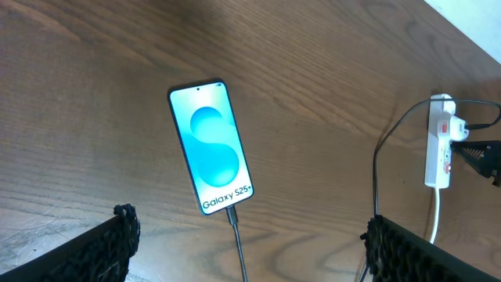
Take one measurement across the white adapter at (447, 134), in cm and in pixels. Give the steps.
Real span ≈ 18.7 cm
Edges: (444, 187), (450, 101)
Span in pixels = sqrt((450 - 444)^2 + (187 - 101)^2) = 86 px
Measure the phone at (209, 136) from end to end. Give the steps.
Real span ≈ 16.1 cm
Edges: (194, 82), (230, 205)
Span in pixels = sqrt((230 - 194)^2 + (205 - 82)^2) = 128 px
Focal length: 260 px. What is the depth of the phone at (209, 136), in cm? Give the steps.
Depth = focal length * real span / span in pixels = 260 * 16.1 / 128 = 32.7 cm
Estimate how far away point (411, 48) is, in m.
0.538
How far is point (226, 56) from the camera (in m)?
0.337
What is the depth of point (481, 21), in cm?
60.8
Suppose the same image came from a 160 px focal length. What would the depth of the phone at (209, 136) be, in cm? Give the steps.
Depth = focal length * real span / span in pixels = 160 * 16.1 / 128 = 20.1 cm
